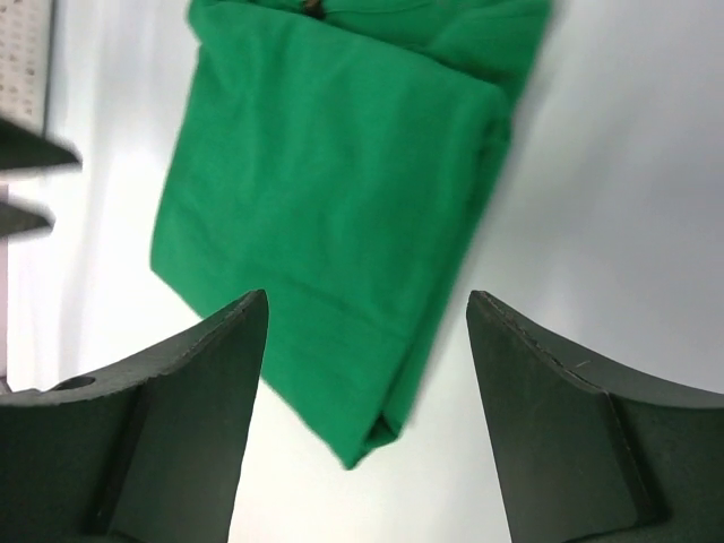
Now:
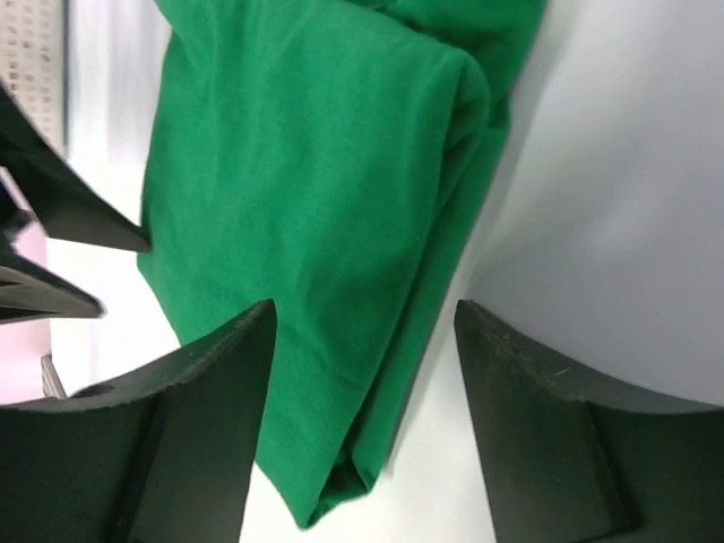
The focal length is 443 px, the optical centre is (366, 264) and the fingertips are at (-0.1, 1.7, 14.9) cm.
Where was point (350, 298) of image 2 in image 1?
[396, 270]
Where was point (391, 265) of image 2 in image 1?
[433, 242]
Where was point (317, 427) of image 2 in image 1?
[369, 374]
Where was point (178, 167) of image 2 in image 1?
[206, 173]
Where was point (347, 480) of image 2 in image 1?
[379, 429]
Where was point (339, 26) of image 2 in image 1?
[385, 61]
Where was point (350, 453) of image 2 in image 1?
[386, 402]
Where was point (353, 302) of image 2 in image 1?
[399, 273]
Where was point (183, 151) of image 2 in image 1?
[213, 159]
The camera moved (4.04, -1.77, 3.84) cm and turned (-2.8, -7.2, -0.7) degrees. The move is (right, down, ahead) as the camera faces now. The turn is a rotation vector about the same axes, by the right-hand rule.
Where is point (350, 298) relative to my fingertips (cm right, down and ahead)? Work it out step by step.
In image 1: (396, 270)
Lens distortion: small
Corrected for the turn = (396, 270) rotated by (2.8, 7.2, 0.7) degrees = (453, 249)
Shift in x = 453 - 350 = 103 px
Pixels from centre = 453 - 366 = 87 px
Depth = (focal length * move right - pixels from centre * move ahead) / shift = (443 * 4.04 - 87 * 3.84) / 103 = (1789.72 - 334.08) / 103 = 1455.64 / 103 = 14.1 cm
Right of the camera = (x - centre x) * depth / focal length = (350 - 366) * 14.1 / 443 = -0.5 cm
Down from the camera = (y - centre y) * depth / focal length = (298 - 264) * 14.1 / 443 = 1.1 cm
Offset = (right, down, depth) - fingertips = (-0.5, 1.1, 14.1) - (-0.1, 1.7, 14.9) = (-0.4, -0.6, -0.8) cm
Between the fingers? yes
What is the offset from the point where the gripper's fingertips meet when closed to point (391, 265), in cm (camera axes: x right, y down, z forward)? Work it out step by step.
In image 1: (433, 242)
Lens distortion: small
Corrected for the turn = (433, 242) rotated by (2.8, 7.2, 0.7) degrees = (492, 220)
Shift in x = 492 - 391 = 101 px
Pixels from centre = 492 - 366 = 126 px
Depth = (focal length * move right - pixels from centre * move ahead) / shift = (443 * 4.04 - 126 * 3.84) / 101 = (1789.72 - 483.84) / 101 = 1305.88 / 101 = 12.9 cm
Right of the camera = (x - centre x) * depth / focal length = (391 - 366) * 12.9 / 443 = 0.7 cm
Down from the camera = (y - centre y) * depth / focal length = (265 - 264) * 12.9 / 443 = 0.0 cm
Offset = (right, down, depth) - fingertips = (0.7, 0.0, 12.9) - (-0.1, 1.7, 14.9) = (0.8, -1.7, -2.0) cm
Between the fingers? no
